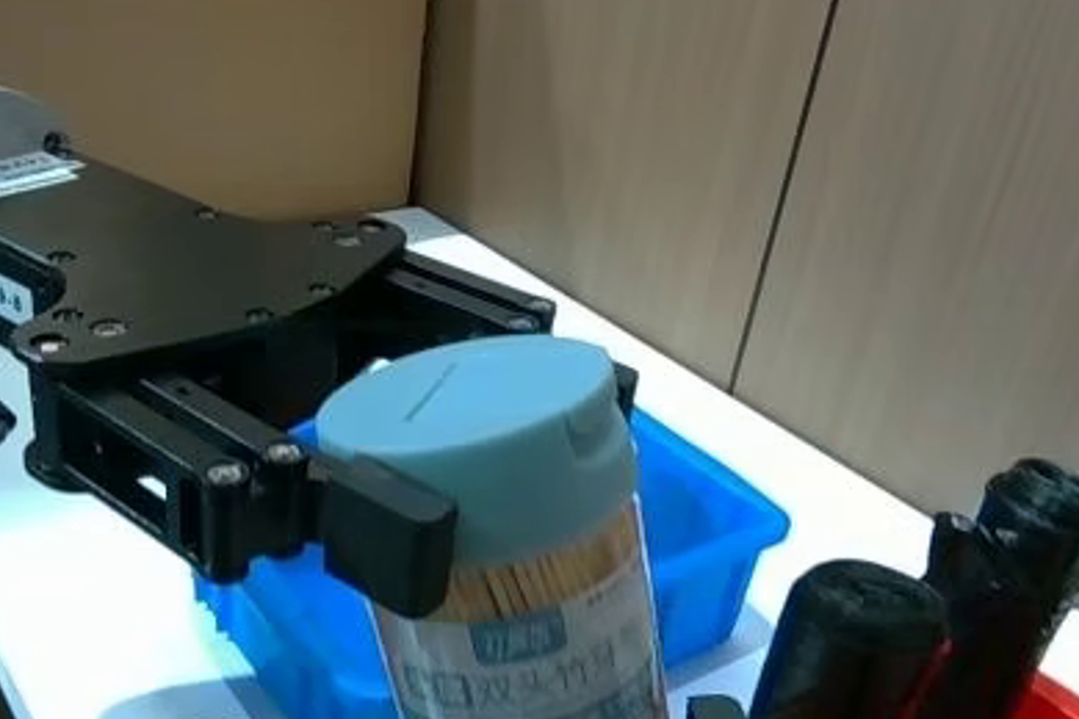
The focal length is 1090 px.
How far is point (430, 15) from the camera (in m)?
0.920
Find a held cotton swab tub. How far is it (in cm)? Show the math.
Location: (527, 598)
Opposite edges: (380, 641), (648, 571)
Size in pixels = sqrt((648 - 380)**2 + (641 - 571)**2) = 277 px
Actual size ~ 4.4 cm
Distance = focal length * actual size / size in pixels = 1090 * 4.4 / 277 = 17.3 cm
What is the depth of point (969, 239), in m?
0.595
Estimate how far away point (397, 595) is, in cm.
15.7
